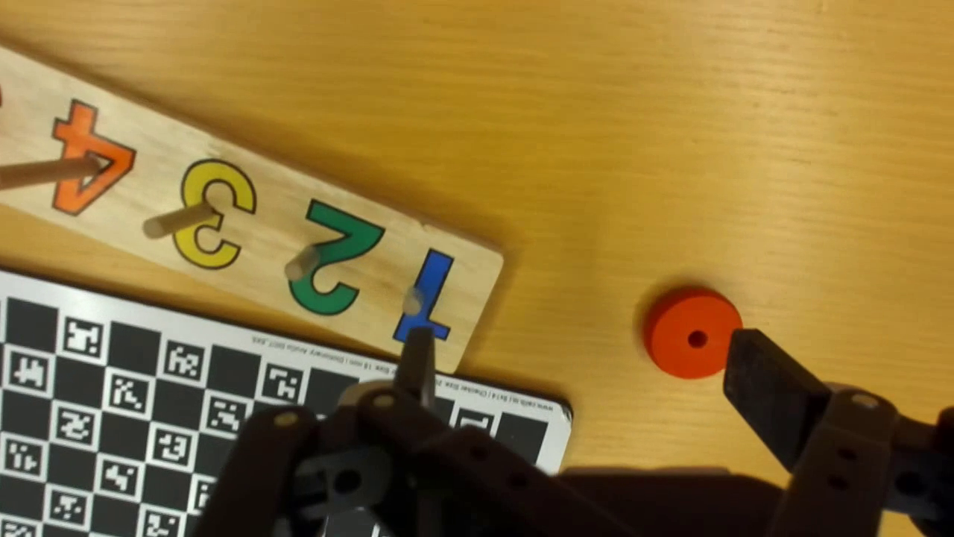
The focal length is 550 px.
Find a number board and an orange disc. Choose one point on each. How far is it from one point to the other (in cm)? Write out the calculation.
Number board: at (177, 168), depth ≈ 19.5 cm
Orange disc: at (694, 319), depth ≈ 21.1 cm
Difference in the image plane ≈ 19.8 cm
Depth difference = 21.1 - 19.5 = 1.6 cm
Total distance = √(difference in the image plane² + depth difference²) = √(19.8² + 1.6²) = 19.9 cm
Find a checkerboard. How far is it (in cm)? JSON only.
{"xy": [137, 379], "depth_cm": 22.5}
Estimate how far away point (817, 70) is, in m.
0.190
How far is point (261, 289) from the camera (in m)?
0.208
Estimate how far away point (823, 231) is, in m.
0.208
